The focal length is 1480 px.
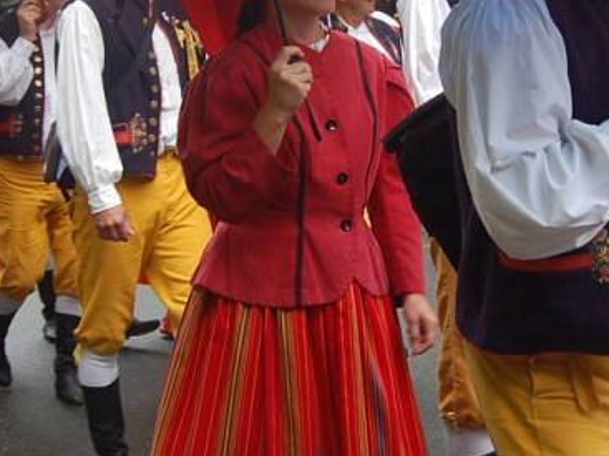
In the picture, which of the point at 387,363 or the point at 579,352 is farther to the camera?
the point at 387,363

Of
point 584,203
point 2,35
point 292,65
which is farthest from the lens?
point 2,35

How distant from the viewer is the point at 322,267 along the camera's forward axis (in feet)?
11.4

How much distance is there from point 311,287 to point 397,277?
335 millimetres

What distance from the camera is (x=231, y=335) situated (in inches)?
137

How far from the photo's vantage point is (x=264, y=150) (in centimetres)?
334

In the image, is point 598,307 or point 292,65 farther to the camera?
point 292,65

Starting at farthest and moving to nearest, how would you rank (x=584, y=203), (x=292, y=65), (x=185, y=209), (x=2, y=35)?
1. (x=2, y=35)
2. (x=185, y=209)
3. (x=292, y=65)
4. (x=584, y=203)

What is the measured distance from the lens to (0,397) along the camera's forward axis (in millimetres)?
7020

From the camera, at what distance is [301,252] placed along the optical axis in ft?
11.4

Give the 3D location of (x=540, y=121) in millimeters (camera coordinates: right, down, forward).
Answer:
(381, -172, 2379)

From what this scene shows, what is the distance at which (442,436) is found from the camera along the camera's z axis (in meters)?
5.96

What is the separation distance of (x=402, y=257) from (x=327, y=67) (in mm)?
531

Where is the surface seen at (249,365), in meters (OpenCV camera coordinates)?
(-0.13, 0.32, 3.46)

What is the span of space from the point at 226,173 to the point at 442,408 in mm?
1171

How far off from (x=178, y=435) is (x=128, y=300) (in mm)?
1710

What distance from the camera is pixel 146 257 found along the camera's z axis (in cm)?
537

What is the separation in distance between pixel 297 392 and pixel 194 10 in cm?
97

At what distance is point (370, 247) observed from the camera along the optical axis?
142 inches

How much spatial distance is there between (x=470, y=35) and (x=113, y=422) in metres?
3.11

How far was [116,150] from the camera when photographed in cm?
507

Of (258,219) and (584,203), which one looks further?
(258,219)

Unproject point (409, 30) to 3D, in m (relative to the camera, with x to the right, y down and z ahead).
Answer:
(0.30, -0.57, 4.22)
